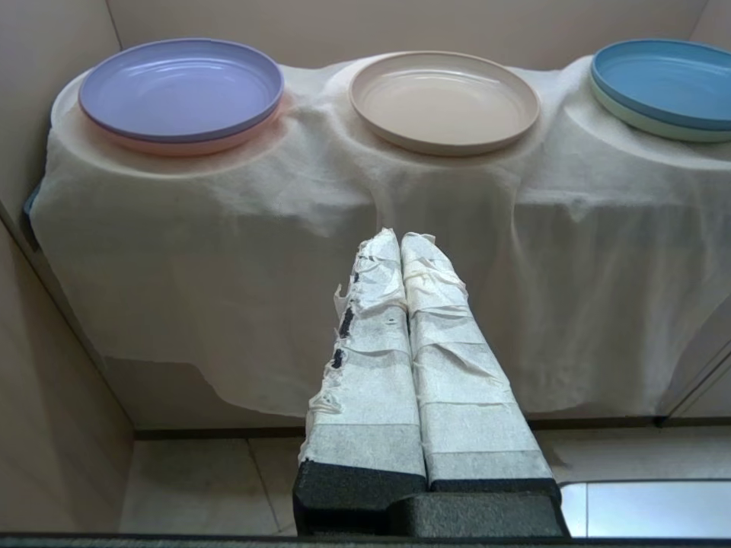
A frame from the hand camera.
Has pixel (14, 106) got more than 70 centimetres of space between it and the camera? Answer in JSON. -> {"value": false}
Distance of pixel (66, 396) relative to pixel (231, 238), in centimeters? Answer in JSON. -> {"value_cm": 28.0}
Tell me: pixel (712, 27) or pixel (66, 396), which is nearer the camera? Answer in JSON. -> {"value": "pixel (66, 396)"}
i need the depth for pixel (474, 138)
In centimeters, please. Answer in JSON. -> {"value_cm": 48.9}
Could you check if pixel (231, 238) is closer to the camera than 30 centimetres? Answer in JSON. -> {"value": false}
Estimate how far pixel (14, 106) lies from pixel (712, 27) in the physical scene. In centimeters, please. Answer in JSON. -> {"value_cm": 83.7}
